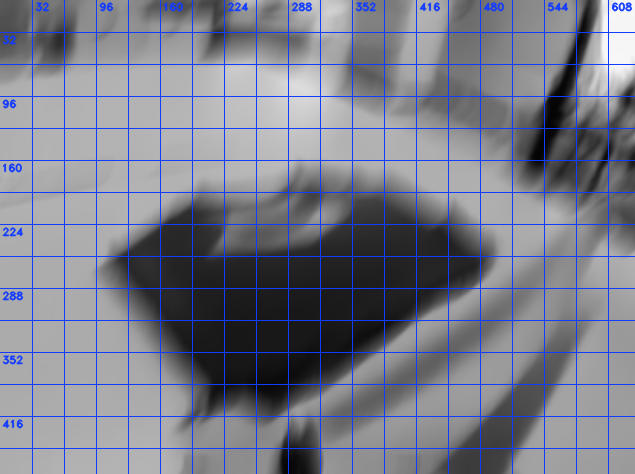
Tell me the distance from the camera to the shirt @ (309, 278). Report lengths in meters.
0.332 meters
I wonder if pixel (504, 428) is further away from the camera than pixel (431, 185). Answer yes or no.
no
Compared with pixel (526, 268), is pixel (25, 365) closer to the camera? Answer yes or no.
yes
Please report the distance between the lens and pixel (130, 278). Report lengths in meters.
0.291 meters
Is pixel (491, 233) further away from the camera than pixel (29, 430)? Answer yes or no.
yes
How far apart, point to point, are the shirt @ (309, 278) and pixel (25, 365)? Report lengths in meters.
0.215 meters
